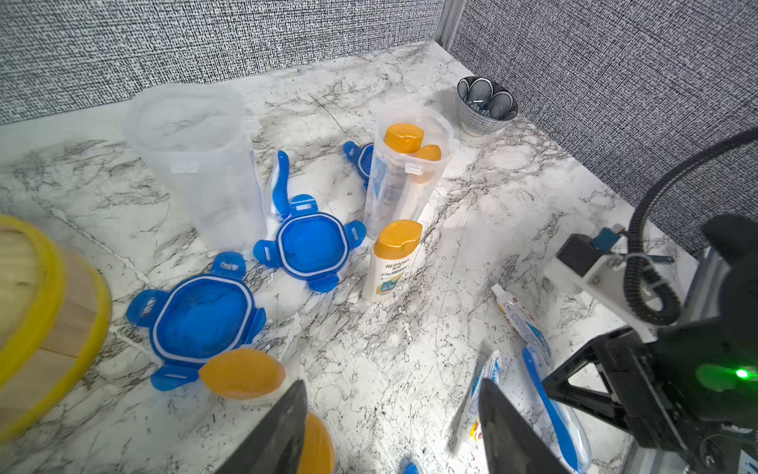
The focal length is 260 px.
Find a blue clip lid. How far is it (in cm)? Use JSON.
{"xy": [312, 247], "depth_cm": 31.2}
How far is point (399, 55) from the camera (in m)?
0.576
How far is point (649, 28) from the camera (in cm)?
43.8
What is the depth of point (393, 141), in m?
0.266
